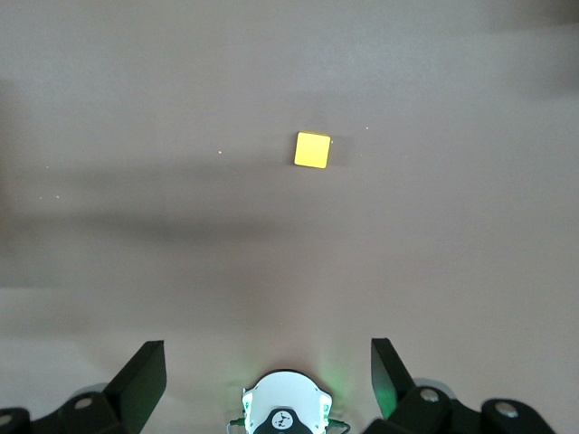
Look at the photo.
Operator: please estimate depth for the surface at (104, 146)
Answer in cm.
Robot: Its depth is about 60.0 cm.
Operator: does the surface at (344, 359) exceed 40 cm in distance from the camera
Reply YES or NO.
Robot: YES.
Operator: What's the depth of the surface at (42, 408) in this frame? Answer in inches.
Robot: Somewhere near 31.3 in.
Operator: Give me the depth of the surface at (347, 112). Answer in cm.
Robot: Roughly 56.3 cm from the viewpoint.
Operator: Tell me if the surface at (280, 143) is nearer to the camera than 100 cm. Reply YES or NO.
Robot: YES.
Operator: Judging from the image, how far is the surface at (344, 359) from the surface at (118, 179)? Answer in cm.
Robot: 55.3 cm
